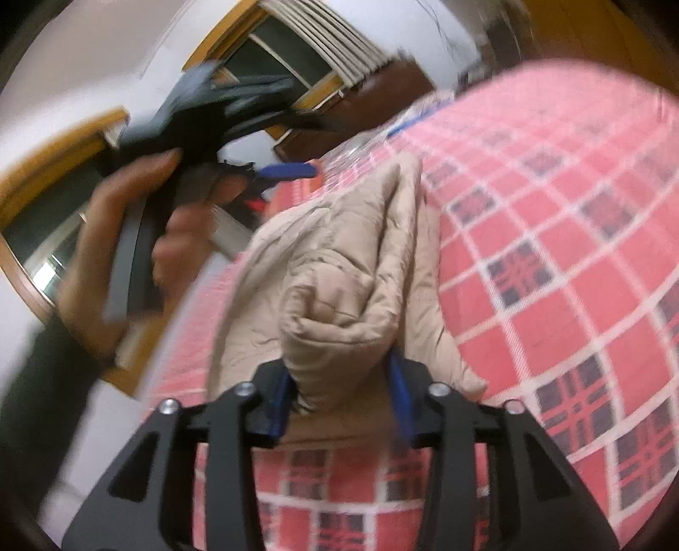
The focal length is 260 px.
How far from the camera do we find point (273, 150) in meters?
2.699

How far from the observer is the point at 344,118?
2.302 meters

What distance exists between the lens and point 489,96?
0.416 meters

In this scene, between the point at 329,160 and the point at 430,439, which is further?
the point at 329,160

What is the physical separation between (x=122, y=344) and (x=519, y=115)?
207.7cm

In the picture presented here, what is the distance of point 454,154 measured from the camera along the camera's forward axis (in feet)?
1.147

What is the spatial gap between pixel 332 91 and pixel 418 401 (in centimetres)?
290.6

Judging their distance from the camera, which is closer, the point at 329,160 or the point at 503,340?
the point at 503,340

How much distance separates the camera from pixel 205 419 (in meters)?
0.064

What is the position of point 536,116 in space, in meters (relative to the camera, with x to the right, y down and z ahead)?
(0.309, -0.261, 0.263)

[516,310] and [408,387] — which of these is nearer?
[408,387]

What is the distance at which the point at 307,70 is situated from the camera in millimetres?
2082

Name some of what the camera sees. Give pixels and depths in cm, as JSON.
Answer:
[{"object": "bedspread", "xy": [551, 254], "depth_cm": 14.9}]

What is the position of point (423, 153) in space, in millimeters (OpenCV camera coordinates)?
(153, -240, 434)

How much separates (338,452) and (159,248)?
20.0 centimetres

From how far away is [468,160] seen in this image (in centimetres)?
31.4

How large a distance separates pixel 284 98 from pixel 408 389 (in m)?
0.170

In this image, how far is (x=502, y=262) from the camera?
182 mm
